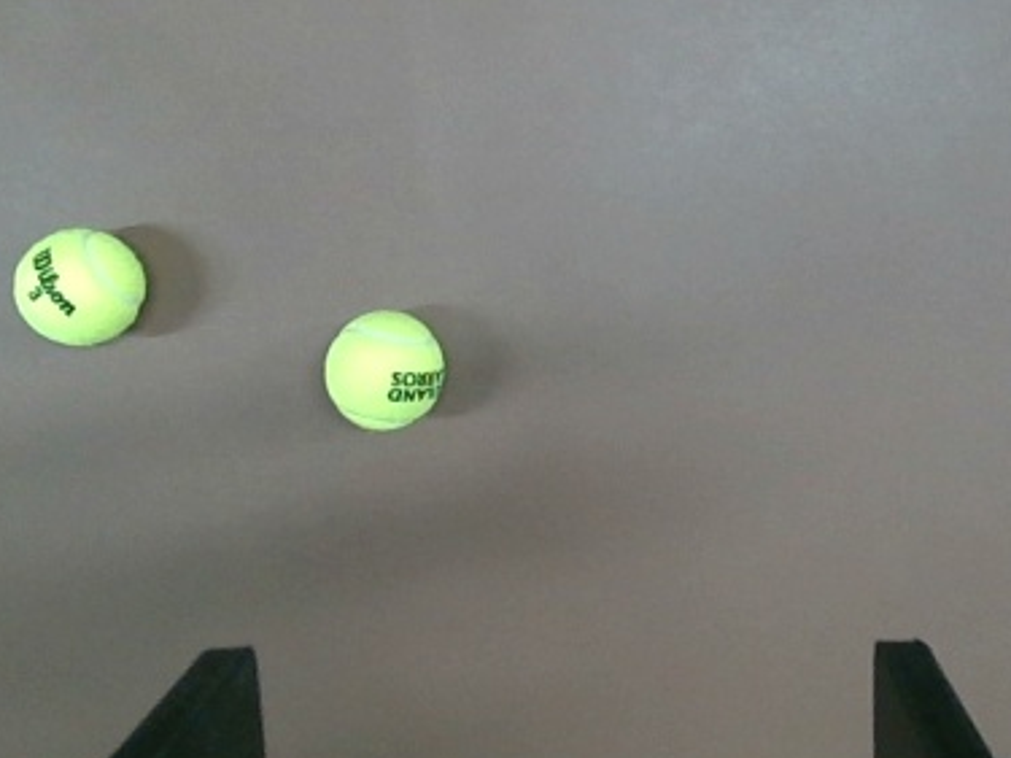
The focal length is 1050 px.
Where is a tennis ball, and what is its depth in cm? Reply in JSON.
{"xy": [381, 360], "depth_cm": 58.7}
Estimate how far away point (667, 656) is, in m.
0.66
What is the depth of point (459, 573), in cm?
65.5
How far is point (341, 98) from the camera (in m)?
0.63
